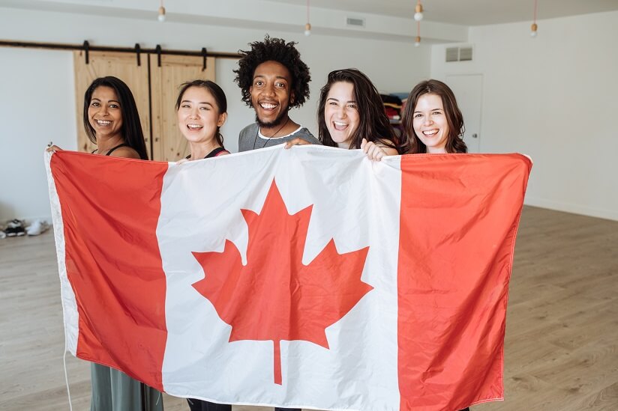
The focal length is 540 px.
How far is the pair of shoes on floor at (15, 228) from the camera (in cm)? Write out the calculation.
Edge pixels: (1, 230), (26, 230)
True size ≈ 27.0 cm
Size in the image = 26 - 1 = 25 px
Depth = focal length * true size / size in the image = 540 * 27.0 / 25 = 583.2 cm
